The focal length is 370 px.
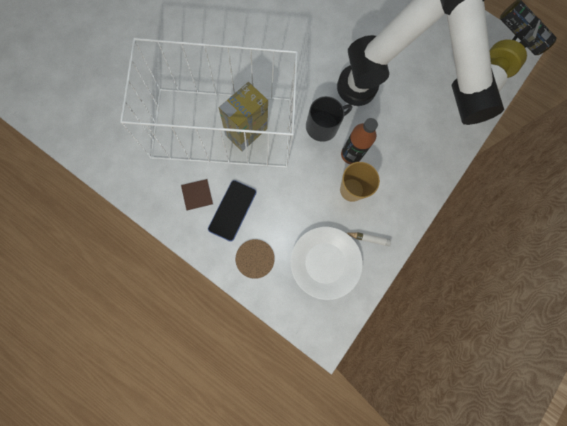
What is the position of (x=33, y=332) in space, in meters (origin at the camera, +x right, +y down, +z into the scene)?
(-1.030, 0.492, 1.508)

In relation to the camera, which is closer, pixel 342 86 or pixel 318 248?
pixel 318 248

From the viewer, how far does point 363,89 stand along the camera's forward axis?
3.104 ft

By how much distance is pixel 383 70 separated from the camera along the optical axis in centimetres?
87.5

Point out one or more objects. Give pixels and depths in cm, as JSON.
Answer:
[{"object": "can", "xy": [523, 25], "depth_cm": 86.4}, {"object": "phone", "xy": [232, 211], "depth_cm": 93.1}, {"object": "marker", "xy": [370, 238], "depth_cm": 92.6}, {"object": "box", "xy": [244, 115], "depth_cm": 82.8}]

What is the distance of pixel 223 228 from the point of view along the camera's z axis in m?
0.920

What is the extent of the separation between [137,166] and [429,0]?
765 millimetres

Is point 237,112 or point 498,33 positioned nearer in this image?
point 237,112

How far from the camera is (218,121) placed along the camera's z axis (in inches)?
38.88

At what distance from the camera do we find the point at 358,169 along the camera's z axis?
0.916 m

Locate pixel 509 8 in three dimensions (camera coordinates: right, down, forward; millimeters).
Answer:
(534, -481, 862)

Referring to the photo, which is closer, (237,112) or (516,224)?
(237,112)

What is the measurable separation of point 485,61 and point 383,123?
0.999ft

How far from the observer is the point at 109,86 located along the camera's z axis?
0.990 m

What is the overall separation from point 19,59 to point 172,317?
1052 millimetres

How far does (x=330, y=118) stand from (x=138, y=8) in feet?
2.080

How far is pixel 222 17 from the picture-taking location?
3.457 feet

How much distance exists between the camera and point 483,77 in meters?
0.764
